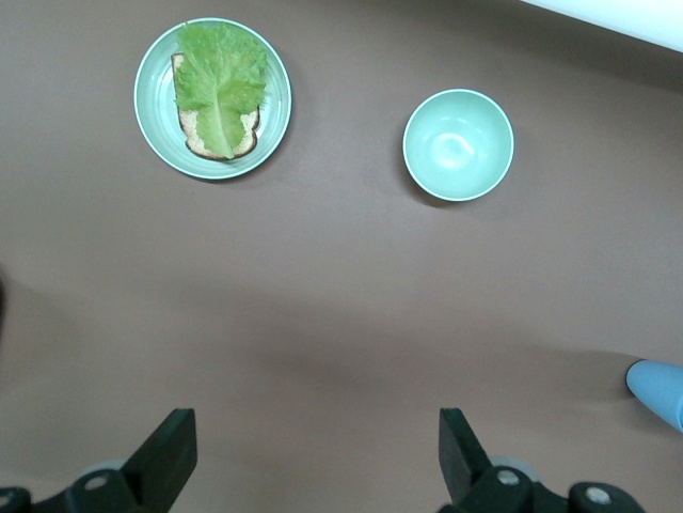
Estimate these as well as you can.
Input: With columns numbered from the right edge, is the column shift that would bring the blue cup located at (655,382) to the centre negative or positive?
a. positive b. negative
Output: a.
Input: Panning which way, right or left, would bring the blue cup through the centre of the view before it exits?
a. left b. right
Output: b.
Input: Would a person facing the camera need to reach to their left to get the pale green bowl located at (459,139)?
a. yes b. no
Output: a.
